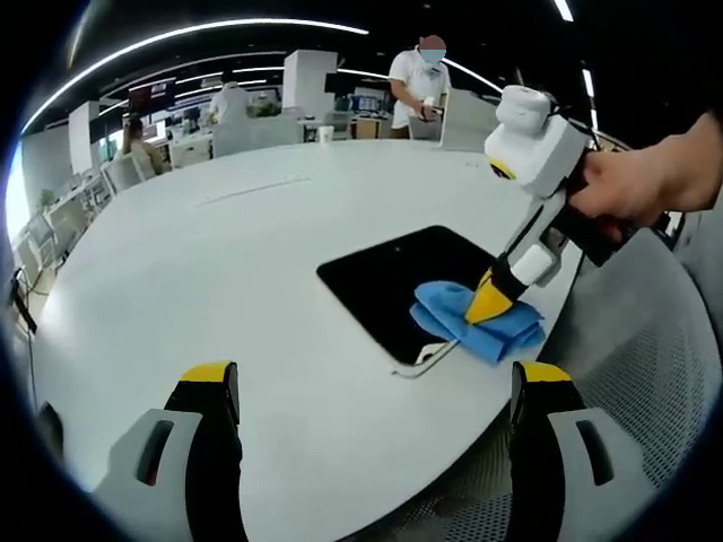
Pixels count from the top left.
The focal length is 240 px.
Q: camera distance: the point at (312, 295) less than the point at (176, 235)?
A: yes
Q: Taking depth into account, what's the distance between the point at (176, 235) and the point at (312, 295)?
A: 0.356 metres
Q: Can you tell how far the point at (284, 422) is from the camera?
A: 0.145 metres
